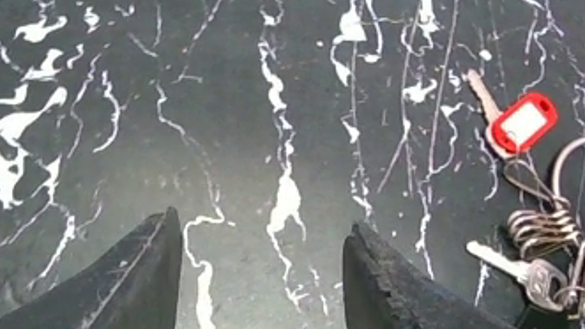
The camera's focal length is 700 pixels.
**Is the red tag still farther away than 10 cm along the line the tool tip is pointing? Answer yes or no.**
yes

**Tell me whether the red tag is left or right of the end effector.**
Right!

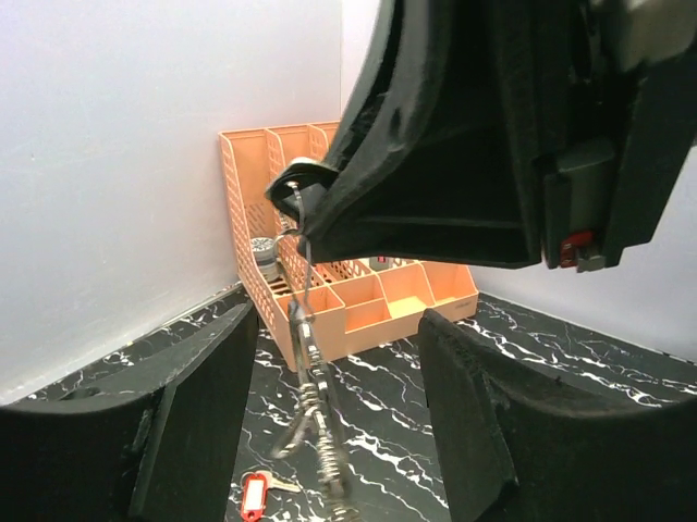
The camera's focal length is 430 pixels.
**Is the red tag at 255,486 still farther away than 4 cm along the line the tool tip is pointing? Answer yes or no.**
no

**Tell me whether the red tag at 255,486 is left or right of the end effector.**
Left!

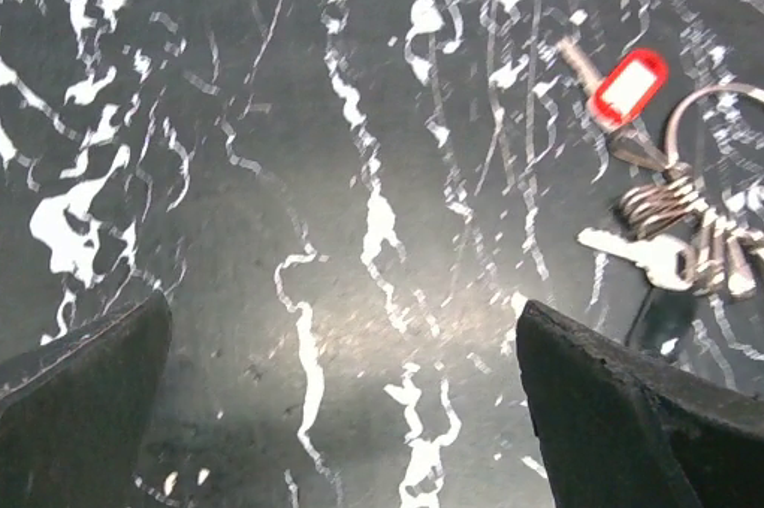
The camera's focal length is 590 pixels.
**Is the red tag still farther away than 40 cm along the line the tool tip is pointing? Answer yes or no.**
no

**Tell me whether the red tag is left or right of the end effector.**
Right!

